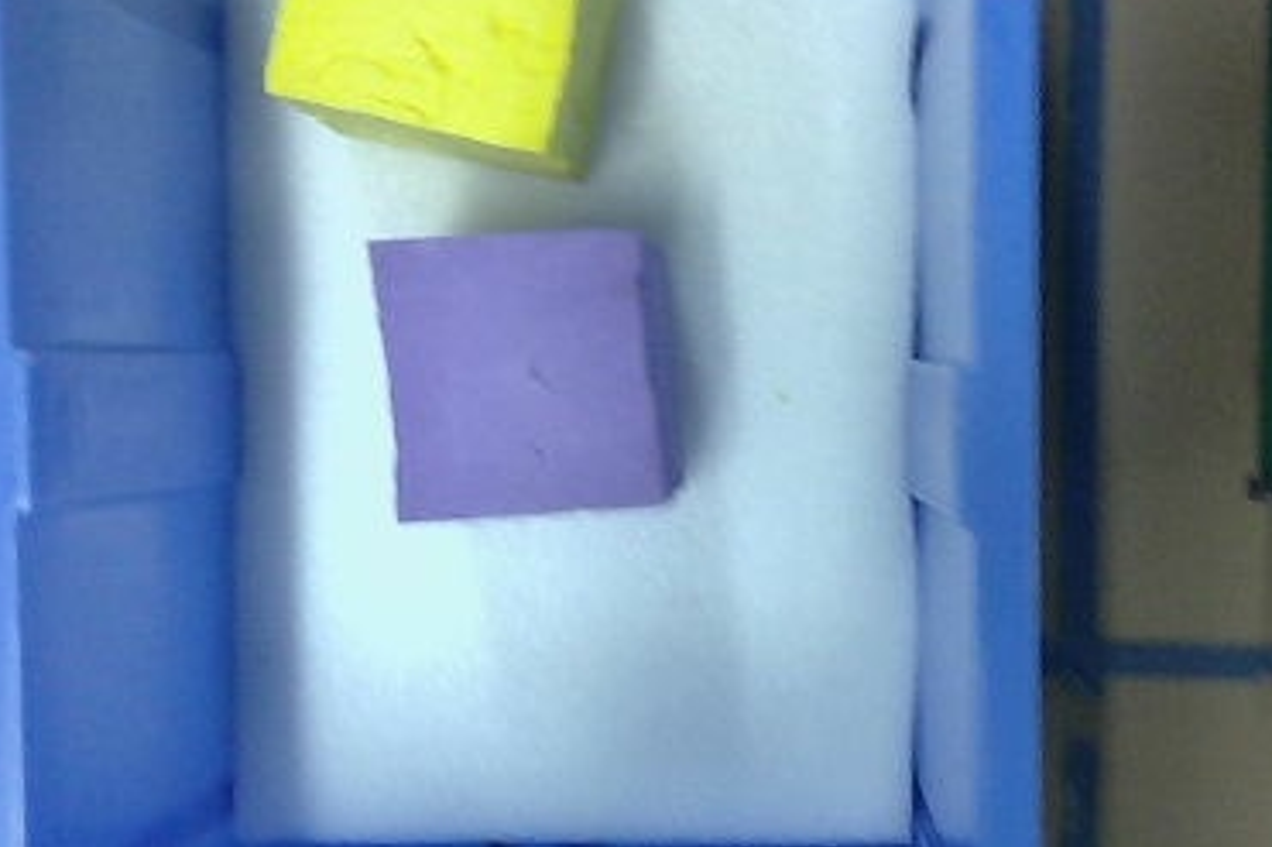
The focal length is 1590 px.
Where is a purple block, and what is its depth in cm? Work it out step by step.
Location: (529, 341)
Edges: (518, 235), (536, 513)
Size in the image = √((536 − 518)² + (513 − 235)²) = 279 px
Actual size ≈ 5.9 cm
Depth = focal length × actual size ÷ size in the image = 1590 × 5.9 ÷ 279 = 33.6 cm
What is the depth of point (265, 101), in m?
0.394
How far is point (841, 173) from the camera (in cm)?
39.4
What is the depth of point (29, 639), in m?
0.304
